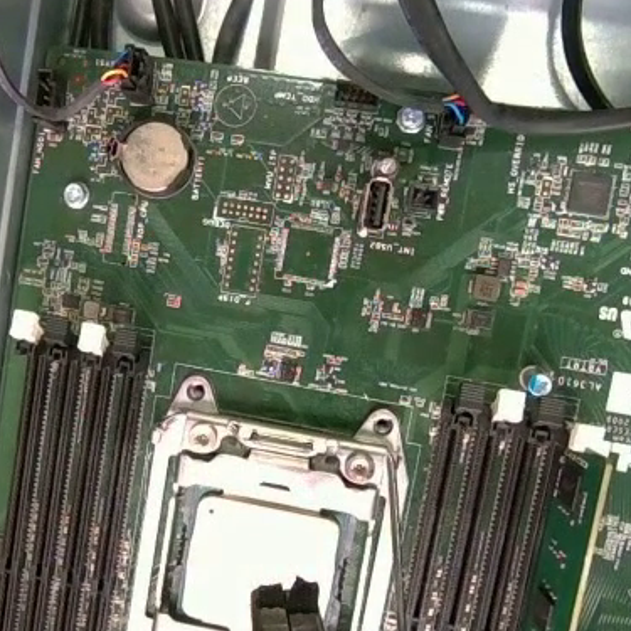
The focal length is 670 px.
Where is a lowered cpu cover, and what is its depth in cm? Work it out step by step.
Position in the image: (278, 448)
Edge pixels: (144, 518), (401, 553)
Size in pixels = sqrt((401 - 144)**2 + (553 - 518)**2) = 259 px
Real size ~ 7.7 cm
Depth = focal length * real size / size in pixels = 670 * 7.7 / 259 = 19.9 cm
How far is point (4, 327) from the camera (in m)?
0.208
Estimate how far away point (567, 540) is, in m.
0.169
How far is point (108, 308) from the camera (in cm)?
20.3
